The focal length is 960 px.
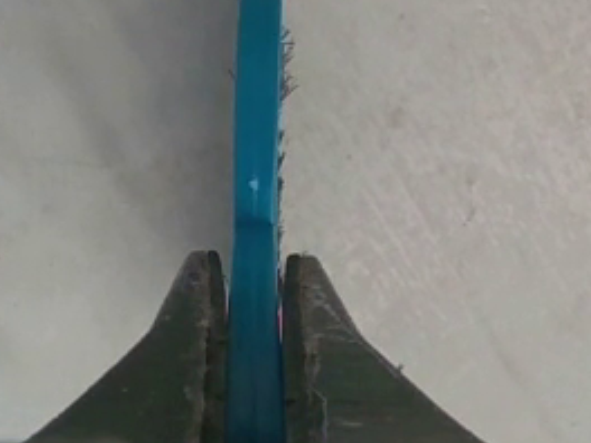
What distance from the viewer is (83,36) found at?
24.0 centimetres

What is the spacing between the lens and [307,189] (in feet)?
0.858

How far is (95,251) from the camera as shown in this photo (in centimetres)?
25.8

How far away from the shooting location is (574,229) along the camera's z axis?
27.8 centimetres

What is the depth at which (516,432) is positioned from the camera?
0.297 m

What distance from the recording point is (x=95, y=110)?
0.246 metres

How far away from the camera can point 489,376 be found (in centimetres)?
28.9

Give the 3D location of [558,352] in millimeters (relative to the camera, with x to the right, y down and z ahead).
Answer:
(78, 38, 290)

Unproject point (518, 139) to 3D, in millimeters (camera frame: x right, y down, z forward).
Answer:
(61, -23, 267)

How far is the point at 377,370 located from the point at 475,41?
0.176 m

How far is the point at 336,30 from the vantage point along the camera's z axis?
249 mm

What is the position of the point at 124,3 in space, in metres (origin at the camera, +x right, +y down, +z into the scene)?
(-0.043, -0.055, 0.239)

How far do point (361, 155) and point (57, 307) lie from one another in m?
0.092

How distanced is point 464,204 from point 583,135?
0.126 ft

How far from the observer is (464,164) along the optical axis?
26.6 cm
